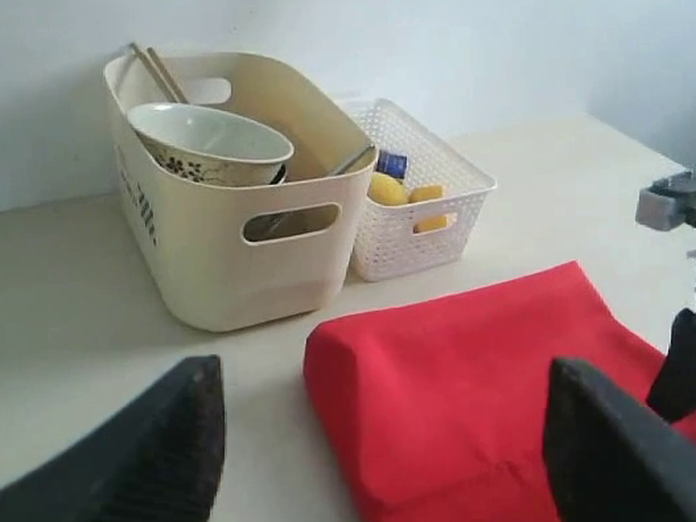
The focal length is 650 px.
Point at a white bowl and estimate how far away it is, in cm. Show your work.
Location: (219, 160)
Edge pixels: (135, 130), (282, 162)
Apparent span = sqrt((282 - 135)^2 + (162 - 130)^2) = 150 px
Real span ≈ 10.5 cm
Depth = focal length * real span / apparent span = 650 * 10.5 / 150 = 45.5 cm
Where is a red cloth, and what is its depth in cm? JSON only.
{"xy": [428, 391], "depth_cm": 49.6}
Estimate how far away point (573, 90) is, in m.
1.017
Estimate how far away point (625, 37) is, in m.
1.015
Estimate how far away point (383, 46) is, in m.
0.749
